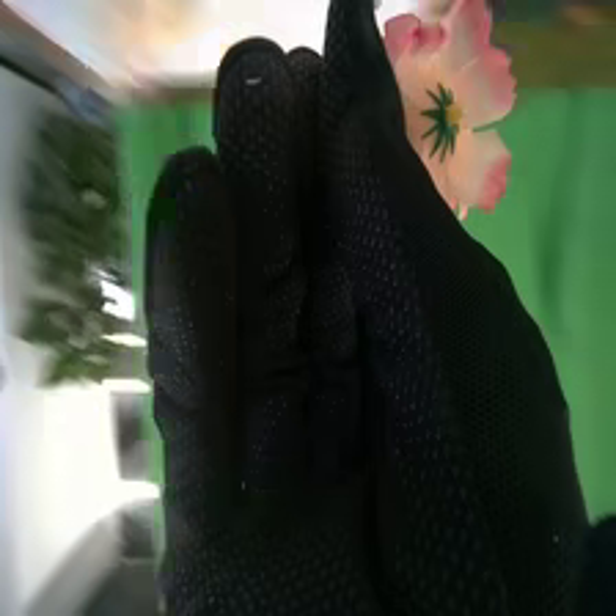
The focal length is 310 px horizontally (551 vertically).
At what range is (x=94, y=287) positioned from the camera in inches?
91.61

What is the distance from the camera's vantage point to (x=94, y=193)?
2282mm

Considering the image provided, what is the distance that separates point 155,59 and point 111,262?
248.0 cm

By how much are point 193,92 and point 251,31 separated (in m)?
0.123

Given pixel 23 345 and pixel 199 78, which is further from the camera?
pixel 23 345

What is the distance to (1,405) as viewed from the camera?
2096mm

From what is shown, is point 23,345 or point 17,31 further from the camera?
point 23,345

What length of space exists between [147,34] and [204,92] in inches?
3.81

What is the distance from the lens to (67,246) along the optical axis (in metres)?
2.262

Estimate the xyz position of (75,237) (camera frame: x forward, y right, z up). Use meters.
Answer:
(2.270, -1.736, 0.282)

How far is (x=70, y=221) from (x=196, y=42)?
2.608m

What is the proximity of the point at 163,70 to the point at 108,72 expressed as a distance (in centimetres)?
5.5

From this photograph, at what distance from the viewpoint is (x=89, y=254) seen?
90.57 inches

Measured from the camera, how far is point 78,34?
0.807ft

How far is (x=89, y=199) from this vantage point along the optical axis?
227.5 centimetres

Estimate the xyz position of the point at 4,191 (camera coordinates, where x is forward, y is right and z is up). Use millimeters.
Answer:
(2180, -2165, 456)

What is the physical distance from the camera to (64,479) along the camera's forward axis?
7.744 ft

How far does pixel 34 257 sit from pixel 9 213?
22.5 centimetres

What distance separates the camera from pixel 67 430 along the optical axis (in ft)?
7.798

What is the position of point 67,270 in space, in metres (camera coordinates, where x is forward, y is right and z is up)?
(2.270, -1.797, 0.145)

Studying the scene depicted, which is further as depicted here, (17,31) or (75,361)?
(75,361)
